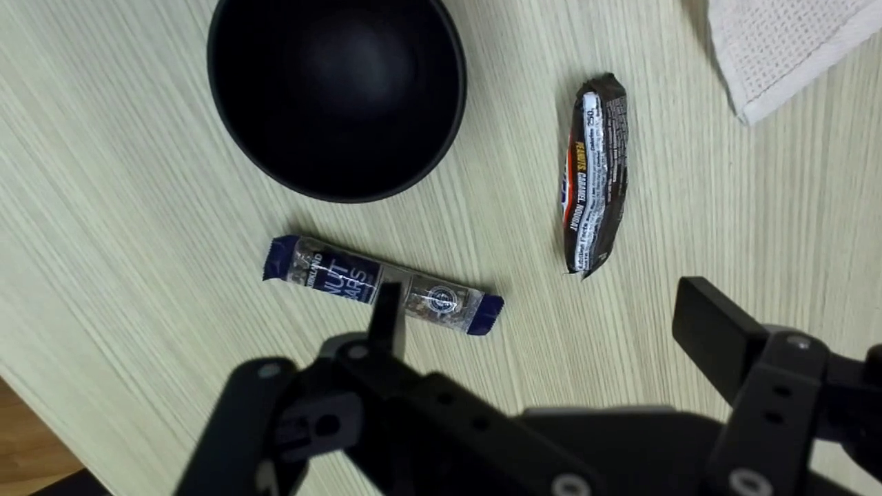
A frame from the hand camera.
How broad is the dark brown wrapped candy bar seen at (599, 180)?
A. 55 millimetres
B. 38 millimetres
B. 38 millimetres
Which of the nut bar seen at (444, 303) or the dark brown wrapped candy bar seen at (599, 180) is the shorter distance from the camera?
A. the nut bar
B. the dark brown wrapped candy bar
B. the dark brown wrapped candy bar
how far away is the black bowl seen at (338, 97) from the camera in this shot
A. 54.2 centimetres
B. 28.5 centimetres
B. 28.5 centimetres
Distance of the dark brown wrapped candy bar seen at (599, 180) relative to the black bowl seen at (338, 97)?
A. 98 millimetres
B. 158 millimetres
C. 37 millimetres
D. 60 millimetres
B. 158 millimetres
